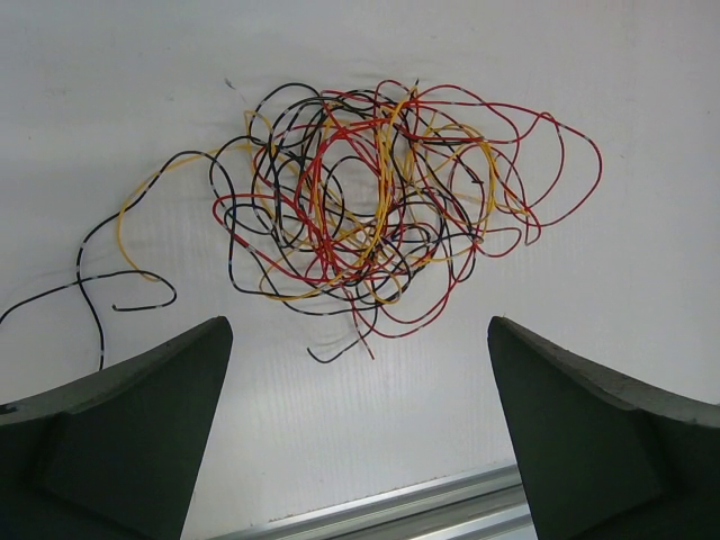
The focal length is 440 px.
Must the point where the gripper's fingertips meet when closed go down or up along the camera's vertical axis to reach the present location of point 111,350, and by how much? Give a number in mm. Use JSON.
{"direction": "down", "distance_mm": 21}

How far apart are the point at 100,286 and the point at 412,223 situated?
191 millimetres

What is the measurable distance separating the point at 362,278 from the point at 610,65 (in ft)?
0.836

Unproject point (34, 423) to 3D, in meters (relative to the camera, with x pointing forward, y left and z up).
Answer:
(0.066, 0.046, -0.021)

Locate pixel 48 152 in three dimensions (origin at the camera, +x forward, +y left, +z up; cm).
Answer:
(23.1, 15.5, 7.0)

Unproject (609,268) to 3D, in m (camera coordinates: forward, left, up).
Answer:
(0.336, -0.215, 0.012)

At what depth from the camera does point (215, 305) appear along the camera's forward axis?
0.262 meters

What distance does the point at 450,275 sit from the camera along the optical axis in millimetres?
300

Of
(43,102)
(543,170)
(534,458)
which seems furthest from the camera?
(543,170)

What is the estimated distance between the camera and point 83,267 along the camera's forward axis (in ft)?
0.791

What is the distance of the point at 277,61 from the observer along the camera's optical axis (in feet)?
0.832

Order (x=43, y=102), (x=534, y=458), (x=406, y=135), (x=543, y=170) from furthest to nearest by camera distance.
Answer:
(x=543, y=170), (x=406, y=135), (x=43, y=102), (x=534, y=458)

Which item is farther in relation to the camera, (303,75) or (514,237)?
(514,237)

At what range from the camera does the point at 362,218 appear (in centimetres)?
27.9

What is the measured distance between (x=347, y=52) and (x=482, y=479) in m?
0.320

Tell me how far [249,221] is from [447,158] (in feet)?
0.453

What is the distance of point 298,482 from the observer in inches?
11.45

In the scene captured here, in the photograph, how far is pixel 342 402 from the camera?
29.1cm

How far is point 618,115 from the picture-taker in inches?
12.60

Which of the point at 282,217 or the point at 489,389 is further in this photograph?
the point at 489,389

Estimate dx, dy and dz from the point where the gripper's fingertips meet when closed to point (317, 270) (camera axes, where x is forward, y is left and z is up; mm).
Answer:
(126, 14, 25)

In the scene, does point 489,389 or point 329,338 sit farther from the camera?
point 489,389

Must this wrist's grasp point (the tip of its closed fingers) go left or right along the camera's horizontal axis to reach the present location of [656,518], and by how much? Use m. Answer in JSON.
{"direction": "right", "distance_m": 0.049}

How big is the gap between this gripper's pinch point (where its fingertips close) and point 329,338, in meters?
0.135

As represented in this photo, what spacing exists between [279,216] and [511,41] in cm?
20.2

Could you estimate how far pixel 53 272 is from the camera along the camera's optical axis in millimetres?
238

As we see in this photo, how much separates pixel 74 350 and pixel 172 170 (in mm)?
115
